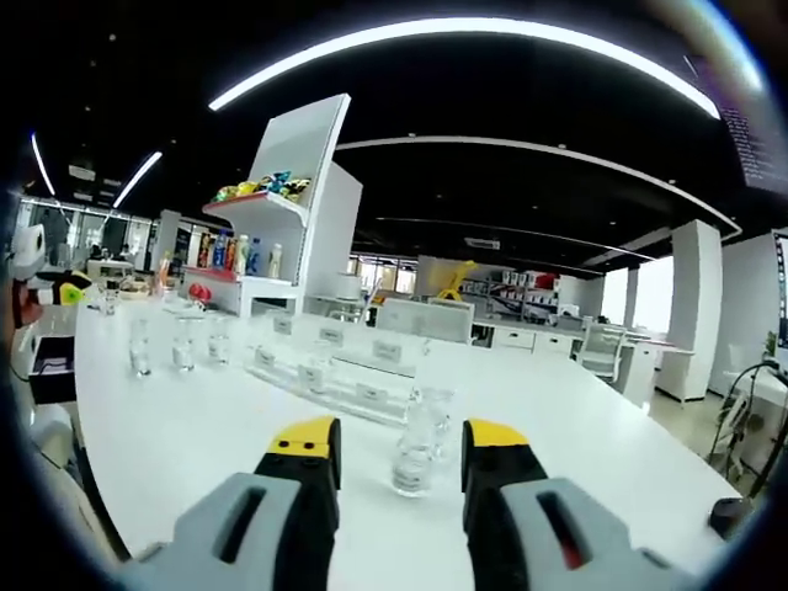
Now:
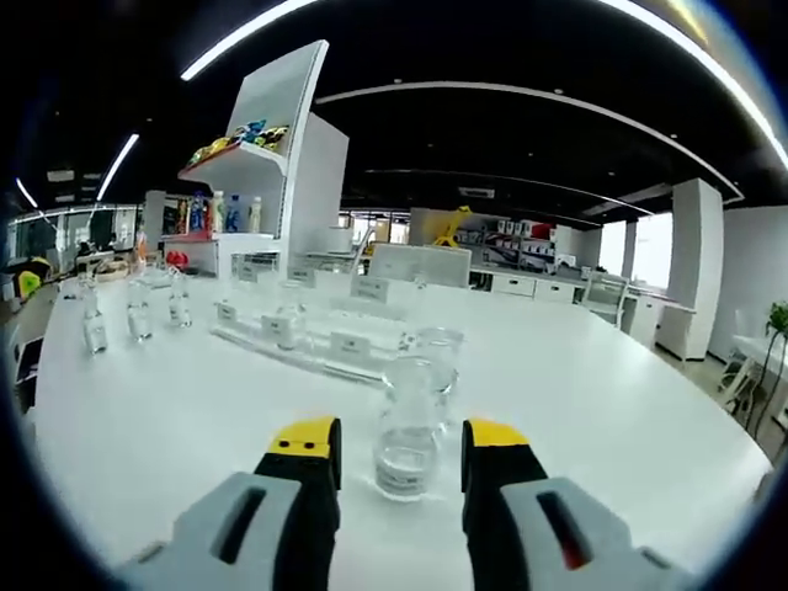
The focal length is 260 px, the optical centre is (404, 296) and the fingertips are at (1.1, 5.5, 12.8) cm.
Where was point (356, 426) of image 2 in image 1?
[378, 452]
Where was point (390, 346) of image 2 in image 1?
[403, 397]
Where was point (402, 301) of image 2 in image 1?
[412, 361]
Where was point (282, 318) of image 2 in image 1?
[316, 369]
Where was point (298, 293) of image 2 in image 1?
[329, 350]
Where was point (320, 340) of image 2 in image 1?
[346, 388]
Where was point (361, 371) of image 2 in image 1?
[379, 414]
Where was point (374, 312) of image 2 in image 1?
[390, 368]
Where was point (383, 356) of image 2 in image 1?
[397, 404]
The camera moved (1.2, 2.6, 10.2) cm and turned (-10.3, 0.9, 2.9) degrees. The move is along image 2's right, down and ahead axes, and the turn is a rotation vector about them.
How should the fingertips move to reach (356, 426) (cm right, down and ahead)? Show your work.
Match in image 1: (378, 452)
Lens distortion: too large to triangulate
Depth by eye ≈ 20.6 cm
Right of the camera ≈ -4.2 cm
Down from the camera ≈ 11.5 cm
From the fingertips = (right, down, depth) − fingertips = (-4.2, 11.5, 20.6) − (1.1, 5.5, 12.8) = (-5.3, 6.0, 7.8) cm
If I closed now, would that point be between the fingertips? no
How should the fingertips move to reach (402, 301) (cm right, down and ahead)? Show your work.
Match in image 1: (412, 361)
Lens distortion: too large to triangulate
Depth by eye ≈ 32.5 cm
Right of the camera = (x − centre x) × depth / focal length = (402 − 404) × 32.5 / 260 = -0.2 cm
Down from the camera = (y − centre y) × depth / focal length = (301 − 296) × 32.5 / 260 = 0.6 cm
From the fingertips = (right, down, depth) − fingertips = (-0.2, 0.6, 32.5) − (1.1, 5.5, 12.8) = (-1.3, -4.9, 19.7) cm
If I closed now, would that point be between the fingertips? no
